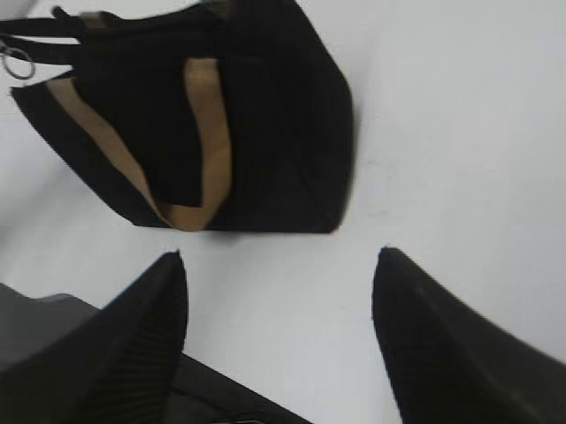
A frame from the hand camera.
(1) For alignment with the bag located at [203, 115], is a left correction of the hand required?
Solution: yep
